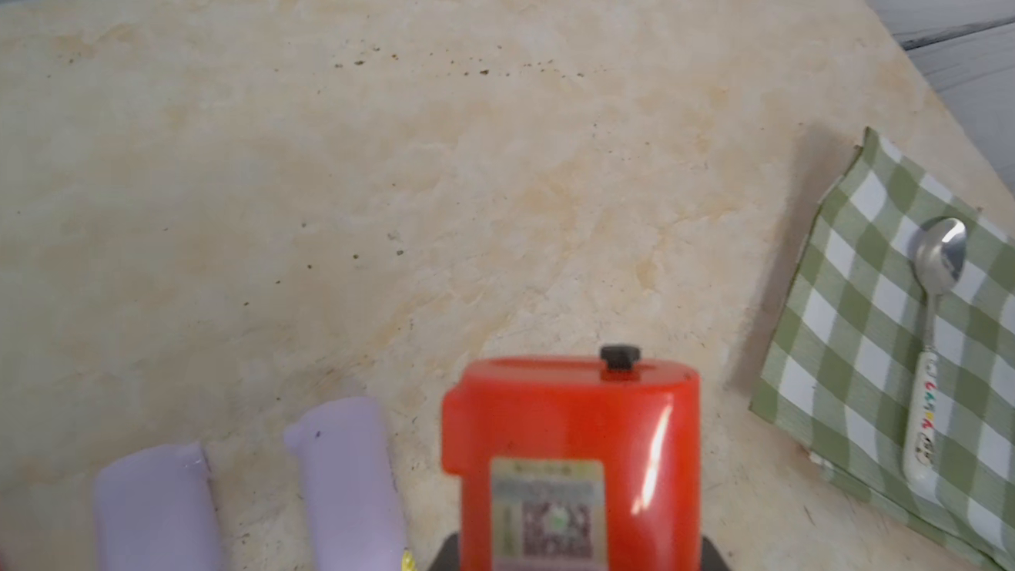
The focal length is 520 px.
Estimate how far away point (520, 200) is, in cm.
31.5
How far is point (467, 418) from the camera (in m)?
0.07
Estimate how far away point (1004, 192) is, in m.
0.42
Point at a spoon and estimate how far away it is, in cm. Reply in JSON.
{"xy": [942, 242], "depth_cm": 34.8}
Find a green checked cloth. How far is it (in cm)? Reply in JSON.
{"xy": [839, 364], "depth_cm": 31.2}
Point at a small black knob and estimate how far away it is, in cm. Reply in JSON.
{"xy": [618, 354], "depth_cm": 7.3}
